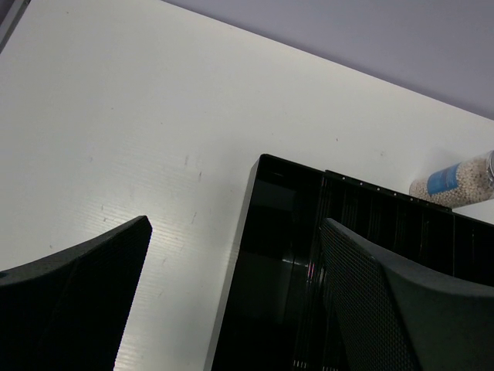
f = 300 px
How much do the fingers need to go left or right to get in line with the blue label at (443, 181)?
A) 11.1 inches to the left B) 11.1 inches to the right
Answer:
B) 11.1 inches to the right
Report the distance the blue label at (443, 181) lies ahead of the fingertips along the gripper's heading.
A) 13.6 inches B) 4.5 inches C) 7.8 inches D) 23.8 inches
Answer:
C) 7.8 inches
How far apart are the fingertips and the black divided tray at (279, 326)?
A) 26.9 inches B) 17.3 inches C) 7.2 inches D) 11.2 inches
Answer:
D) 11.2 inches
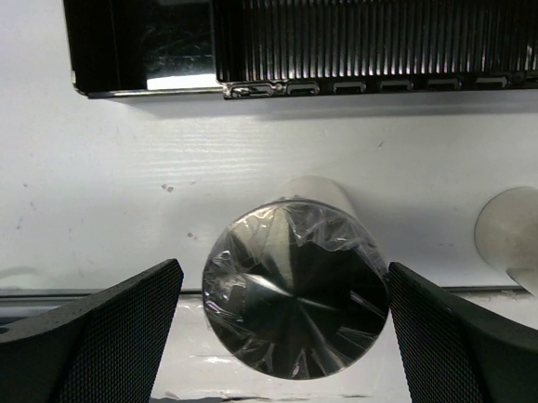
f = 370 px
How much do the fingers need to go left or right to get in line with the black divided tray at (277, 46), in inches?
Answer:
0.4 inches to the left
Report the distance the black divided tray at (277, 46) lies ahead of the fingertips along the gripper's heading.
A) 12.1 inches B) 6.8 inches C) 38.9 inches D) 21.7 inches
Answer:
B) 6.8 inches
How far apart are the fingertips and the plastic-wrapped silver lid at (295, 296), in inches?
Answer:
1.2 inches
